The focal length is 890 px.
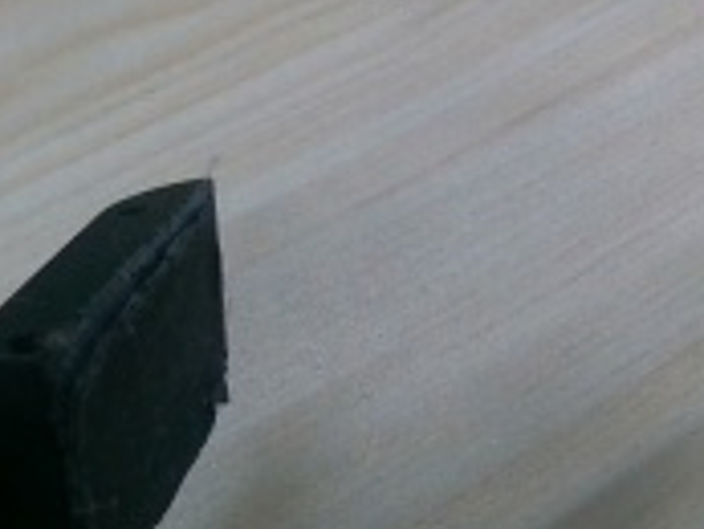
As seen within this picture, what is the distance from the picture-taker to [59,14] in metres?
0.161

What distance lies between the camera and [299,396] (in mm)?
131

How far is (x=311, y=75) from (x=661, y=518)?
9.1cm

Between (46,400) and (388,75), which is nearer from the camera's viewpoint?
(46,400)

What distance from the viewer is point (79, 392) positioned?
0.069 meters

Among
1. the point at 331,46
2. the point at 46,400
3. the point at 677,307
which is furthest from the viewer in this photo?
the point at 331,46

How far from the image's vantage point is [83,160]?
14.9 cm

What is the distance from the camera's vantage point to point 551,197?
0.470ft

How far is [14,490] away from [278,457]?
6.0cm

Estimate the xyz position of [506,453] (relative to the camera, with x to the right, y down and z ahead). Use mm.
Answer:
(22, 27, 126)

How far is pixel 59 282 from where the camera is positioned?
0.077 meters

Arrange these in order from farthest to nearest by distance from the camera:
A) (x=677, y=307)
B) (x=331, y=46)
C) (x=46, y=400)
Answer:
(x=331, y=46) > (x=677, y=307) > (x=46, y=400)

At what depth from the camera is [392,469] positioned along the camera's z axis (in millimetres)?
126

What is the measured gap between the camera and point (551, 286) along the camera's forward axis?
0.448ft

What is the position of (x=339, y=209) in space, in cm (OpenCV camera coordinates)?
(-0.2, -0.9, 14.3)

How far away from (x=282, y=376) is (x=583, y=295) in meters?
0.047

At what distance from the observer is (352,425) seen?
0.423 ft

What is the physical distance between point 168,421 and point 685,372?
8.1 centimetres

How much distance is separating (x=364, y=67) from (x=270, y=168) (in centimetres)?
2.6

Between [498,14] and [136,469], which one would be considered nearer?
[136,469]

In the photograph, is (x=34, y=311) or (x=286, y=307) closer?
(x=34, y=311)

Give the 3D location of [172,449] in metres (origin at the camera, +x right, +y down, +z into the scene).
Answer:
(-0.016, 0.017, 0.086)

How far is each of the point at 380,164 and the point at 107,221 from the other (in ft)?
0.217
